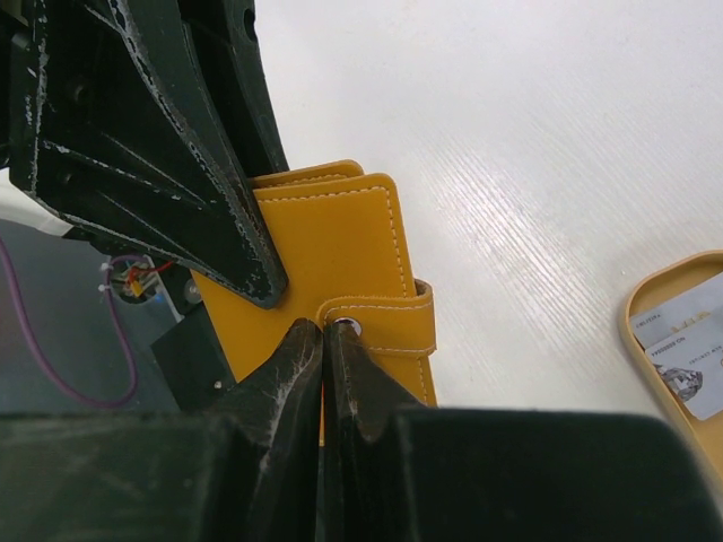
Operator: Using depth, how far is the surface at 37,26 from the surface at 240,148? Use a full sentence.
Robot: The Euclidean distance from the surface at 37,26 to the surface at 240,148 measures 6 centimeters.
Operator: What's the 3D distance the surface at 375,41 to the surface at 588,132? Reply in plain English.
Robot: Straight-line distance, the surface at 375,41 to the surface at 588,132: 24 centimeters.
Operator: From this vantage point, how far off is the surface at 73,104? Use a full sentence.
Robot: The surface at 73,104 has a depth from the camera of 13 centimeters.
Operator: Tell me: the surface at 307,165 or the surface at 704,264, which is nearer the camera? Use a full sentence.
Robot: Between the surface at 704,264 and the surface at 307,165, the nearer to the camera turns out to be the surface at 704,264.
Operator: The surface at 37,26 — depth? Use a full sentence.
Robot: Judging by eye, the surface at 37,26 is 11 centimeters from the camera.
